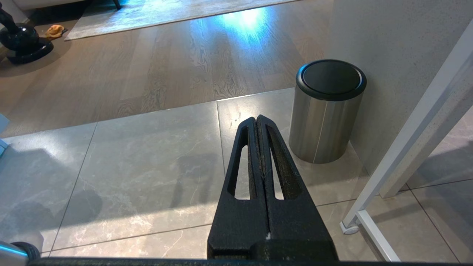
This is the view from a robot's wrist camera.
Side to side, the width of the steel bin at (x=325, y=110) is about 20.1 centimeters.
Judging from the image, the steel bin at (x=325, y=110) is about 36.3 centimeters long.
